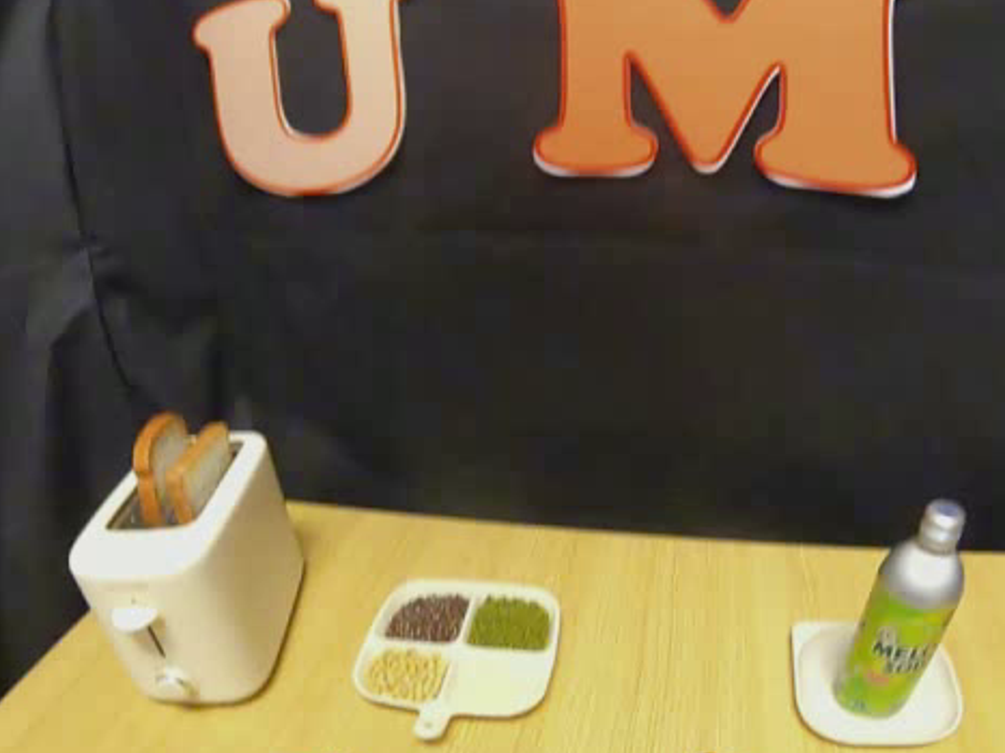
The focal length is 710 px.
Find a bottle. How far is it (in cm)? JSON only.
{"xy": [900, 616], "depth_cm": 39.8}
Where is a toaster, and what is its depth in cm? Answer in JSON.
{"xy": [186, 584], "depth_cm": 44.2}
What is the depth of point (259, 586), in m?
0.54
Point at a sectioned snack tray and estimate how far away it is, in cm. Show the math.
Position in the image: (457, 648)
Edge pixels: (358, 655), (552, 664)
Apparent span = √((552 − 358)² + (664 − 655)²) = 194 px
Actual span ≈ 15.9 cm
Depth = focal length × actual span / apparent span = 710 × 15.9 / 194 = 58.2 cm
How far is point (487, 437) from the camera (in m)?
0.83
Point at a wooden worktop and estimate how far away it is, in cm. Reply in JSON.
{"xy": [661, 648], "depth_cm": 56.0}
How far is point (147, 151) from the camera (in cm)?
72.0
